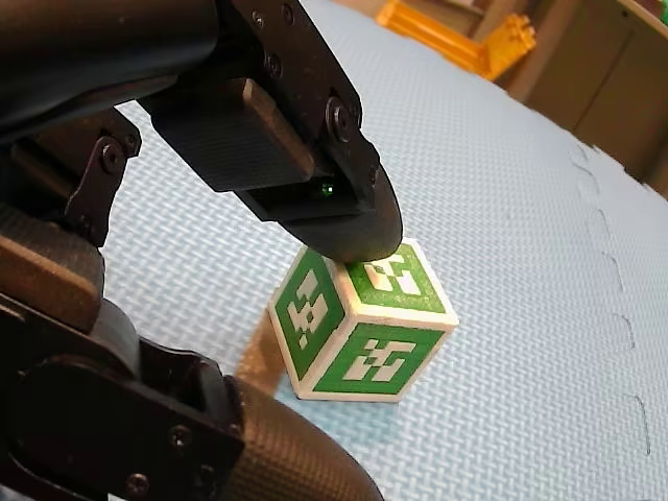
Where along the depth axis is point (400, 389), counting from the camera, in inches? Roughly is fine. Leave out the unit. 7
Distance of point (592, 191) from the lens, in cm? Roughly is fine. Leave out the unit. 40
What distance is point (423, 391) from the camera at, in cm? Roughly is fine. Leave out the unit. 20
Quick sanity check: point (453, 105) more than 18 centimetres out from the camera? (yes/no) yes
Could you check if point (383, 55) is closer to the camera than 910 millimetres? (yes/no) yes
